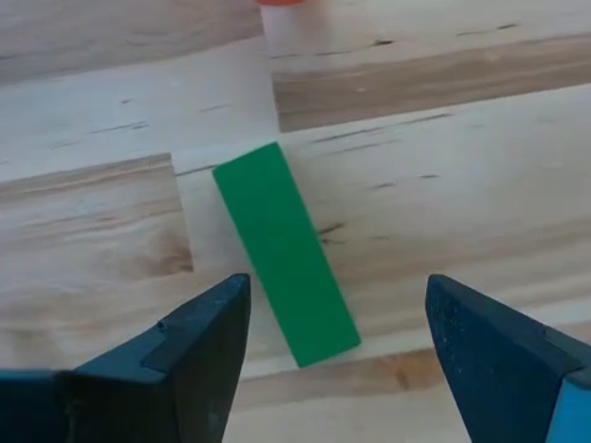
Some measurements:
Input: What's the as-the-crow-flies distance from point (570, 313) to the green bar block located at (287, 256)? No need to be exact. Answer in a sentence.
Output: The distance is about 0.11 m.
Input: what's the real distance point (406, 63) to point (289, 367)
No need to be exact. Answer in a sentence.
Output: The distance is about 0.12 m.
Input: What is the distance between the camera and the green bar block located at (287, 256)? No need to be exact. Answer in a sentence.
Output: It's about 0.13 m away.
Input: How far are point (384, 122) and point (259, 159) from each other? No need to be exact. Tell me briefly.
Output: Roughly 0.05 m.
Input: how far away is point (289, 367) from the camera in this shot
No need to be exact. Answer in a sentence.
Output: I'd estimate 0.15 m.
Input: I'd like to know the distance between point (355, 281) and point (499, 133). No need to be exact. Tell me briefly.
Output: roughly 0.07 m
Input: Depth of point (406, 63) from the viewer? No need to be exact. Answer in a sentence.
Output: Point (406, 63) sits about 0.14 m away.
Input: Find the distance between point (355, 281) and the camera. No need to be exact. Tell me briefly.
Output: Looks like 0.15 m.
